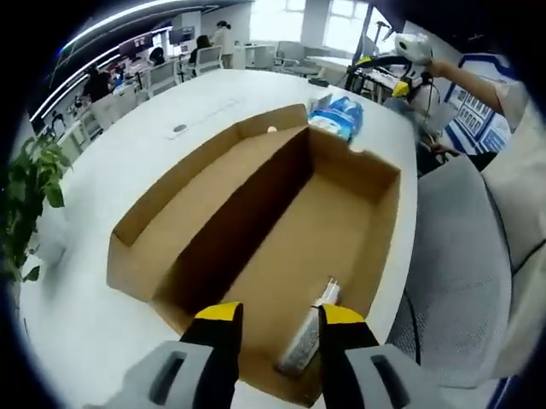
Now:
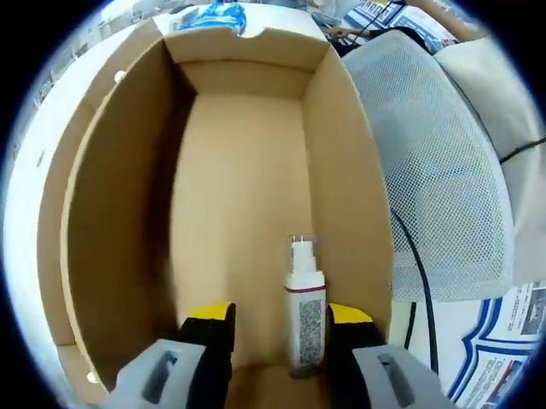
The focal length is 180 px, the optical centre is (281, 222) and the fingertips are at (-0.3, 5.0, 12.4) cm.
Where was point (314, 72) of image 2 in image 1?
[386, 189]
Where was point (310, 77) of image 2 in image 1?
[383, 191]
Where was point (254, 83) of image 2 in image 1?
[351, 182]
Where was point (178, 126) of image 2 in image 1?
[293, 192]
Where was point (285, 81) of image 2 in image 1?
[369, 189]
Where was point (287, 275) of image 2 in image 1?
[317, 298]
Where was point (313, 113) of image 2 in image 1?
[376, 218]
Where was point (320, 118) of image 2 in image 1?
[378, 221]
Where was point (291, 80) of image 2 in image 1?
[373, 189]
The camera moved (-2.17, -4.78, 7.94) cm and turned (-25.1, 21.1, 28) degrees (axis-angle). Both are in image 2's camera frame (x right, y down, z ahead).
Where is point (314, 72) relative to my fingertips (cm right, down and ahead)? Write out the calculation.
In image 1: (386, 189)
Lens distortion: too large to triangulate
Estimated depth ≈ 13.5 cm
Right of the camera ≈ 3.4 cm
Down from the camera ≈ -15.4 cm
From the fingertips = (right, down, depth) − fingertips = (3.4, -15.4, 13.5) − (-0.3, 5.0, 12.4) = (3.7, -20.4, 1.1) cm
Is that point where the fingertips would close? no
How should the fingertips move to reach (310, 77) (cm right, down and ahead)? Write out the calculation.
In image 1: (383, 191)
Lens distortion: too large to triangulate
Estimated depth ≈ 14.1 cm
Right of the camera ≈ 3.0 cm
Down from the camera ≈ -15.3 cm
From the fingertips = (right, down, depth) − fingertips = (3.0, -15.3, 14.1) − (-0.3, 5.0, 12.4) = (3.3, -20.3, 1.7) cm
Is that point where the fingertips would close? no
